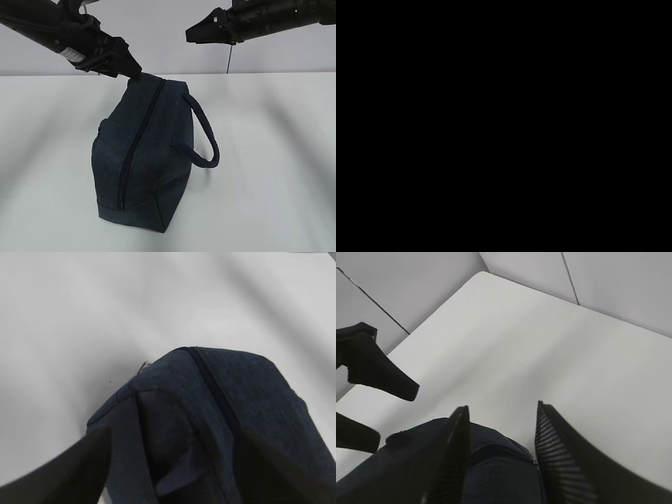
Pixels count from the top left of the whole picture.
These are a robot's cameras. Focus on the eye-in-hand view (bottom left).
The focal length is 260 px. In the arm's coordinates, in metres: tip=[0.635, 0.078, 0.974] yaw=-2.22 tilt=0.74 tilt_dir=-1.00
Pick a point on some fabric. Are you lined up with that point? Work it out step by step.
Fabric: pixel (210, 405)
Spot straight below the gripper: (141, 443)
Error right in the image ≈ 0.029 m
Error up in the image ≈ 0.021 m
Image right, in the arm's axes = (cos(yaw), sin(yaw)) = (cos(-2.22), sin(-2.22)) = (-0.605, -0.797)
Image up, in the arm's axes = (-sin(yaw), cos(yaw)) = (0.797, -0.605)
Move = error right × image right + error up × image up = 0.029 × (-0.605, -0.797) + 0.021 × (0.797, -0.605) = (-0.001, -0.036) m
New position = tip + move = (0.635, 0.078) + (-0.001, -0.036) = (0.634, 0.042) m
Length of the move = √((-0.001)² + (-0.036)²) = 0.036 m
Lined up (within 0.02 m)? 0.036 ≥ 0.02, so no
